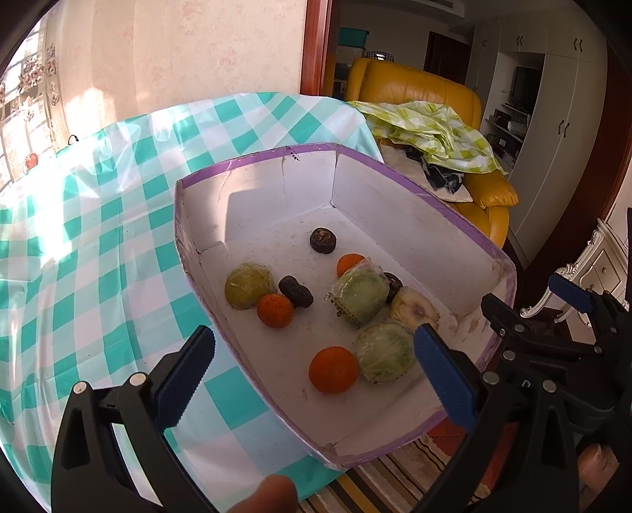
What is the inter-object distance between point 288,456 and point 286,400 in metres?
0.057

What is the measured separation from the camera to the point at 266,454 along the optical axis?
16.2cm

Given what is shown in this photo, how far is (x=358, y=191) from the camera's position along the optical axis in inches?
13.88

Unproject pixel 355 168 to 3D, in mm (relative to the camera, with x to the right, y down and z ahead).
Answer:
(59, -133, 336)

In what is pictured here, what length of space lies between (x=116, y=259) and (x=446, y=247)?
1.558 ft

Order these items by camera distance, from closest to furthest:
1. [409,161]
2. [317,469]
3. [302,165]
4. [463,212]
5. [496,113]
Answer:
[317,469], [302,165], [463,212], [409,161], [496,113]

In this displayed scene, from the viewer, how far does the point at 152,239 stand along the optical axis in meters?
0.331

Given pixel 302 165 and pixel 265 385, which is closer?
pixel 265 385

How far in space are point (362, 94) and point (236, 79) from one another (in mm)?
788

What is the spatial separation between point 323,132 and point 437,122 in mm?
850

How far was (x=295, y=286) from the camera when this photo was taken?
0.842ft

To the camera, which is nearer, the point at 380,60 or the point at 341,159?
the point at 341,159

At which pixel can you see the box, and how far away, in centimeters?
[454, 213], 23.6 centimeters

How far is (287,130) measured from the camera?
0.426 m

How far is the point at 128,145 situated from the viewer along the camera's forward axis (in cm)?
38.7

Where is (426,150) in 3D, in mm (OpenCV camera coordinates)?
(479, -468, 897)

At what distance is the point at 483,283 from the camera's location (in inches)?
8.85

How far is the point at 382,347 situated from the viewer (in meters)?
0.209
